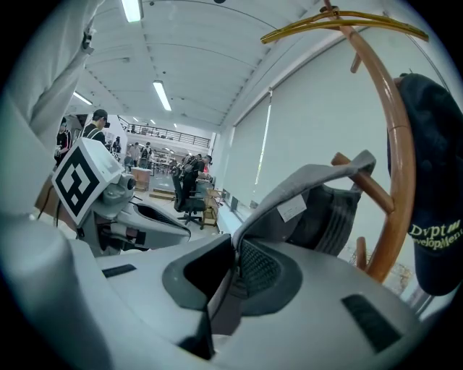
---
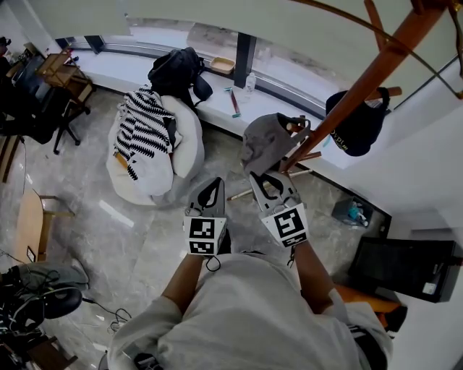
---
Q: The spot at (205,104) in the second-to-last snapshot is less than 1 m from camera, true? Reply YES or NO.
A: NO.
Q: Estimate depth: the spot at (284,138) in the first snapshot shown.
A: 1.04 m.
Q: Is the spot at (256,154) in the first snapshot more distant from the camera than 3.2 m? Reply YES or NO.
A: NO.
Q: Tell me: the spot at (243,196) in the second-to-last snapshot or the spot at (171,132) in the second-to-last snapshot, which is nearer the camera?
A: The spot at (243,196) in the second-to-last snapshot.
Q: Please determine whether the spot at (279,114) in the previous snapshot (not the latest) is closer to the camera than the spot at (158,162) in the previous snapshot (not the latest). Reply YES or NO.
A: YES.
